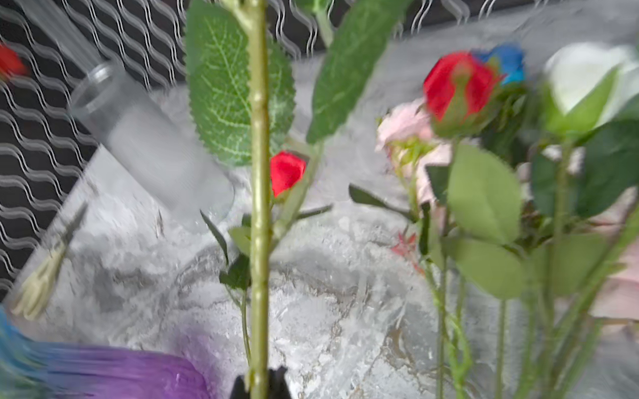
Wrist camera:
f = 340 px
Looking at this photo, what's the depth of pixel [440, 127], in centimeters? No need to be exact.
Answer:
30
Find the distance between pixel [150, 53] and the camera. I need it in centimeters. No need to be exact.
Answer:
66
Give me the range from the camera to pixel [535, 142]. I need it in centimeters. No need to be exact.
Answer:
28
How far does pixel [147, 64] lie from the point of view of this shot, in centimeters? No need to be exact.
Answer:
69
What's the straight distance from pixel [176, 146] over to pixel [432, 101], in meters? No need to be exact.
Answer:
0.25
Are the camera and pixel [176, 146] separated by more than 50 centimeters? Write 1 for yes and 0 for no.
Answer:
0
